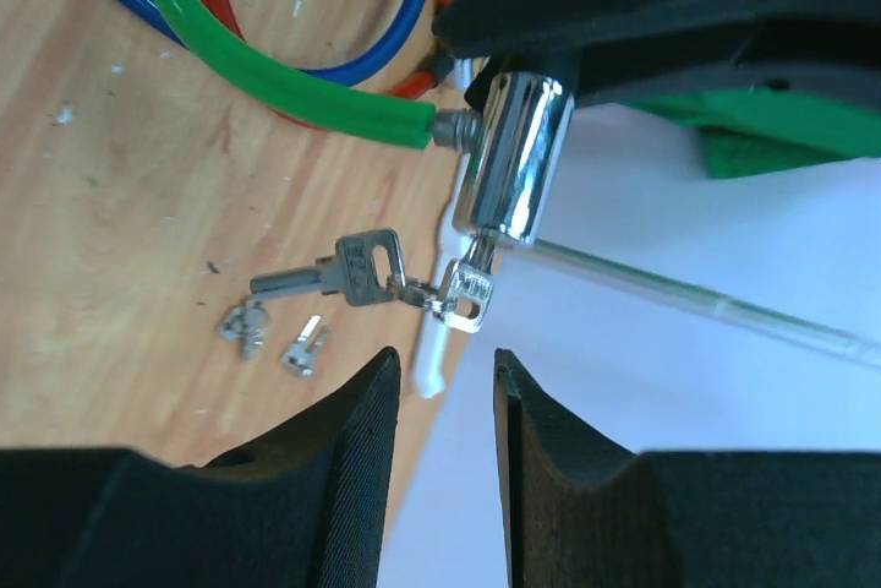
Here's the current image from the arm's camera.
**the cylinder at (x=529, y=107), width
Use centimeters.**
2.0 centimeters

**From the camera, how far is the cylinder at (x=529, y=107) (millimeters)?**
125 millimeters

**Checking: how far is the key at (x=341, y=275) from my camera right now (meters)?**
0.131 meters

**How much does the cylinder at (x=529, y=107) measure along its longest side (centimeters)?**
4.0 centimeters

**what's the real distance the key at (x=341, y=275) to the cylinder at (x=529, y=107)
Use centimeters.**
6.1 centimeters

